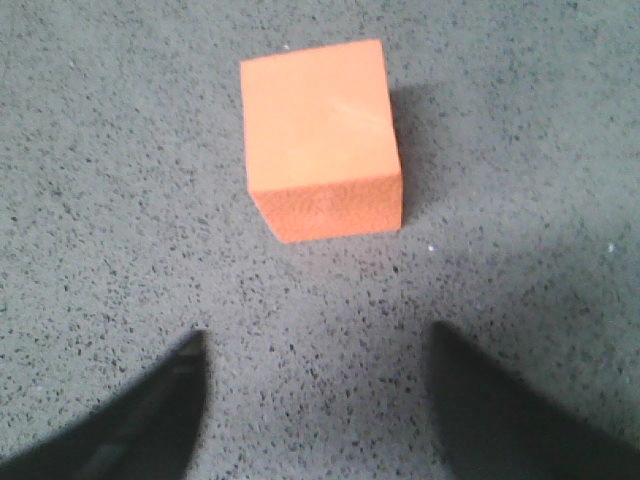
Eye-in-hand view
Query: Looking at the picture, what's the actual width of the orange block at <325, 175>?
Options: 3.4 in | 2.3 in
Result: 2.3 in
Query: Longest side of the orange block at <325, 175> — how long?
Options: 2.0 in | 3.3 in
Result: 3.3 in
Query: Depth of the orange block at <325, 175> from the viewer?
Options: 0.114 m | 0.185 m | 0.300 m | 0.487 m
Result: 0.185 m
